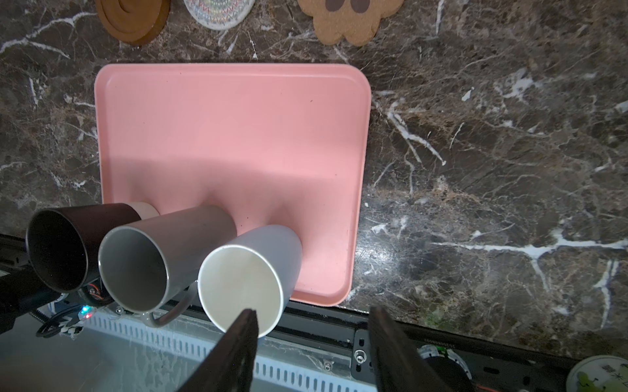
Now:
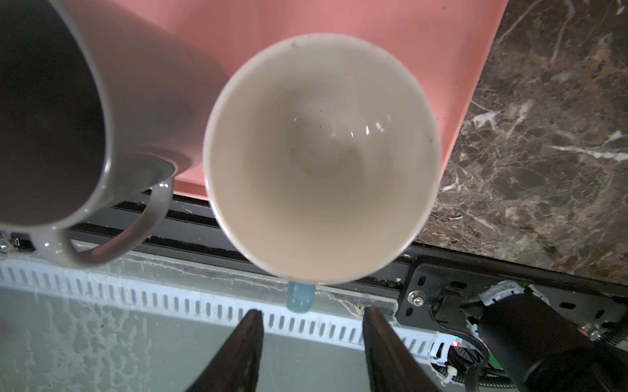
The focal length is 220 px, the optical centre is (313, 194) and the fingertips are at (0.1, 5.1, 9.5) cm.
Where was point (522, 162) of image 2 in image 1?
[414, 254]
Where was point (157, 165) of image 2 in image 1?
[192, 275]
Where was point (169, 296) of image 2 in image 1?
[200, 346]
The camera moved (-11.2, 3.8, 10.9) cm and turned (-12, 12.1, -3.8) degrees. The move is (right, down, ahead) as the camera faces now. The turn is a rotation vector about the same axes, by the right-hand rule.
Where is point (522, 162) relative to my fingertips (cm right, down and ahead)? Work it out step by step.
Same point in image 1: (414, 254)
Lens distortion: small
Corrected for the turn = (414, 254) rotated by (12, -12.1, 3.8) degrees = (357, 208)
Parallax in x = 357 − 522 = -165 px
Pixels from centre = 357 − 313 = 44 px
Depth = (focal length × move right − pixels from centre × move ahead) ÷ parallax = (220 × (-11.2) − 44 × 10.9) ÷ (-165) = (-2464 − 479.6) ÷ (-165) = -2943.6 ÷ (-165) = 17.8 cm
Right of the camera = (x − centre x) × depth ÷ focal length = (522 − 313) × 17.8 ÷ 220 = 16.9 cm
Down from the camera = (y − centre y) × depth ÷ focal length = (162 − 194) × 17.8 ÷ 220 = -2.6 cm
Offset = (right, down, depth) − fingertips = (16.9, -2.6, 17.8) − (0.1, 5.1, 9.5) = (16.8, -7.7, 8.3) cm
Between the fingers? no
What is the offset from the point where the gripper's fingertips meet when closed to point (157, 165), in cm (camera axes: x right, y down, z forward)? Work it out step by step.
Same point in image 1: (192, 275)
Lens distortion: small, but non-square pixels can throw off triangulation
Depth by eye ≈ 9.3 cm
Right of the camera = (x − centre x) × depth ÷ focal length = (157 − 313) × 9.3 ÷ 220 = -6.6 cm
Down from the camera = (y − centre y) × depth ÷ focal length = (165 − 194) × 9.3 ÷ 220 = -1.2 cm
Offset = (right, down, depth) − fingertips = (-6.6, -1.2, 9.3) − (0.1, 5.1, 9.5) = (-6.7, -6.3, -0.2) cm
Between the fingers? no
